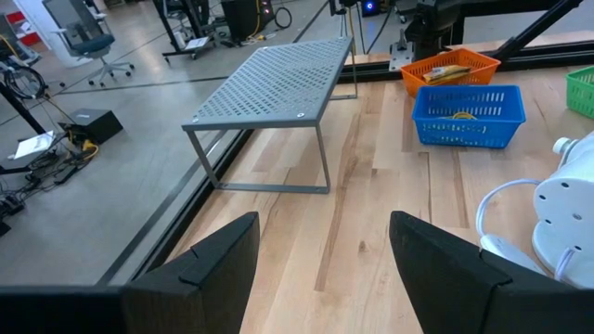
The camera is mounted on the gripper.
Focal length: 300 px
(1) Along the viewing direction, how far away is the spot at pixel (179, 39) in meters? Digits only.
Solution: 4.21
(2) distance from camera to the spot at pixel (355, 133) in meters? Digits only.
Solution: 0.58
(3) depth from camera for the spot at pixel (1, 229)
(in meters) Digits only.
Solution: 2.02
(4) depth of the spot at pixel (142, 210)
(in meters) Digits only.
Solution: 1.94
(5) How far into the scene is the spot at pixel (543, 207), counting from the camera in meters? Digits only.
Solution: 0.27
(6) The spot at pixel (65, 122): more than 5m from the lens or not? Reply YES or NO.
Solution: NO
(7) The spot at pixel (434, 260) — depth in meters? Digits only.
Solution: 0.08
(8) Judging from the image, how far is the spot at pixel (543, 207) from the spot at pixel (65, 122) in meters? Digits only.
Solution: 3.64
